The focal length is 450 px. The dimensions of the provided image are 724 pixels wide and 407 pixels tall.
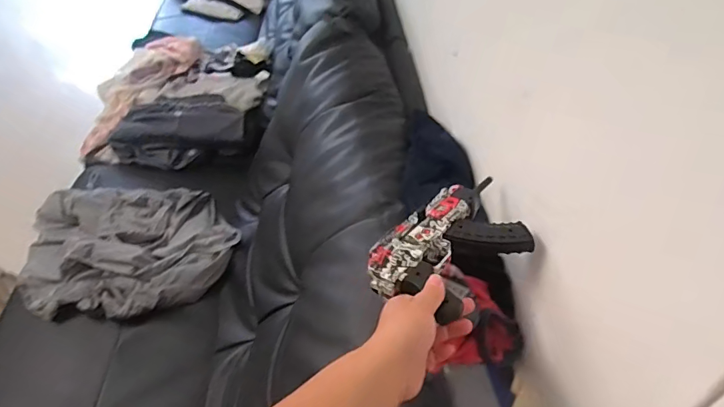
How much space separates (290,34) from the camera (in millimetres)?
1691

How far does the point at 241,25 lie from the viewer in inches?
96.56

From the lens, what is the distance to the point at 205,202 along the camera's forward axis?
1375 millimetres

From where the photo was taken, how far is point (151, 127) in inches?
62.55

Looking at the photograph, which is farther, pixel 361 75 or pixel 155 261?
pixel 155 261

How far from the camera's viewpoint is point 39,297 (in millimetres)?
1125

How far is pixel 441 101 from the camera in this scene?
37.30 inches

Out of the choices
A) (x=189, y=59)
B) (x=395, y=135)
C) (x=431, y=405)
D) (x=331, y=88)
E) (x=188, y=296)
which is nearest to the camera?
(x=431, y=405)

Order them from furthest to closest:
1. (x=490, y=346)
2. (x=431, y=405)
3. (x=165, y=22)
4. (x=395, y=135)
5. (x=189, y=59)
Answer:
(x=165, y=22) > (x=189, y=59) > (x=395, y=135) > (x=490, y=346) > (x=431, y=405)

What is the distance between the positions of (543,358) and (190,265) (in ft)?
3.026

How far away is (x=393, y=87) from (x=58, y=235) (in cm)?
102.8

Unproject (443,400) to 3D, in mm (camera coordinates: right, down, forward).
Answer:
(93, 224, 517)

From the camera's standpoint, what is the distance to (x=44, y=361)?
103.7 centimetres

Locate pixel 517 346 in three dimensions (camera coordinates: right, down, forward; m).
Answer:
(0.204, 0.188, 0.598)

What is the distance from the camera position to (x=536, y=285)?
543mm

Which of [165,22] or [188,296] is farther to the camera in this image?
[165,22]

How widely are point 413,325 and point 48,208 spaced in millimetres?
1327

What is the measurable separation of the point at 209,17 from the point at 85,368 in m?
2.080

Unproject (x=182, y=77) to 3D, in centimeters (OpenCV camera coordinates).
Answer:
(-70.6, -49.6, 178.5)

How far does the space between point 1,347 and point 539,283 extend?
118.1cm

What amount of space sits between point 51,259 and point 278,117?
0.724m

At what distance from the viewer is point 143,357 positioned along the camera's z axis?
3.409 ft

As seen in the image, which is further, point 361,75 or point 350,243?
point 361,75
